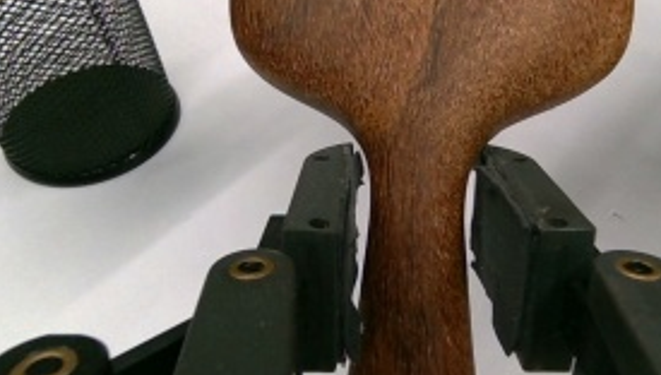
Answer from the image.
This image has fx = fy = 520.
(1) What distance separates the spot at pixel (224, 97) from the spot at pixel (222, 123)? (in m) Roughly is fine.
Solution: 0.02
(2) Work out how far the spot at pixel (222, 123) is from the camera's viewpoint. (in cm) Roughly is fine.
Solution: 27
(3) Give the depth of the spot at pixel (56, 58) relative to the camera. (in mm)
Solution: 206
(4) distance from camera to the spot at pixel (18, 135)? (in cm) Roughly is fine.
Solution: 23
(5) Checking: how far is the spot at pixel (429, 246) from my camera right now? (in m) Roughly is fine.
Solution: 0.09
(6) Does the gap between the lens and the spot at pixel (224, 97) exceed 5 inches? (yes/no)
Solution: Yes.
